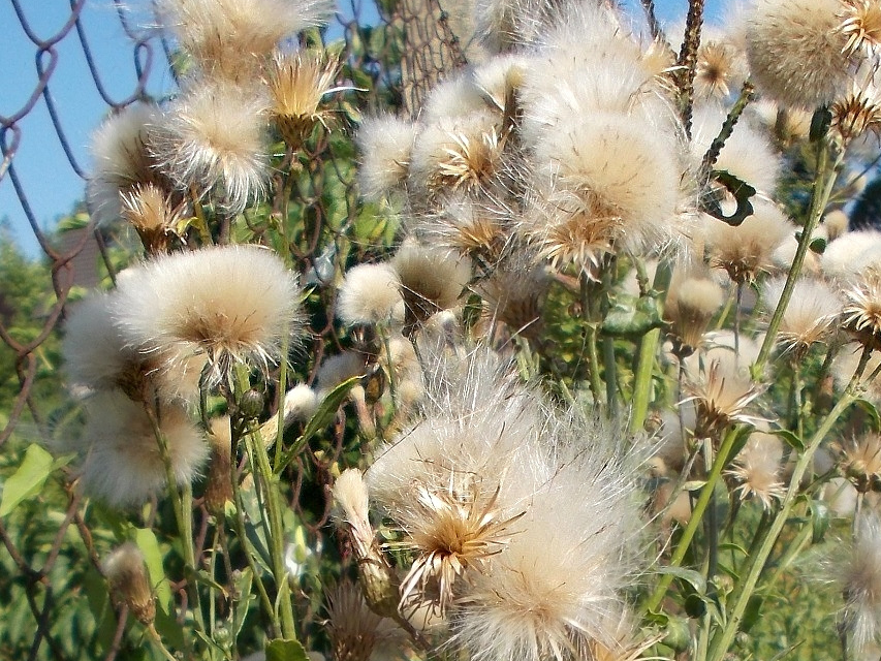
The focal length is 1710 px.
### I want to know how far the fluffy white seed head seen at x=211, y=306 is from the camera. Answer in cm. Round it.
26

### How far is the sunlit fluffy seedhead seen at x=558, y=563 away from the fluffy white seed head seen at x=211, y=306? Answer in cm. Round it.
7

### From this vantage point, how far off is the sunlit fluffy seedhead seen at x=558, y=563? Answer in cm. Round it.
24

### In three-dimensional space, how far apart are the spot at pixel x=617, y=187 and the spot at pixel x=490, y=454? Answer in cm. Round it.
5

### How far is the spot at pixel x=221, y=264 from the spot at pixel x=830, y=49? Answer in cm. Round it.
11

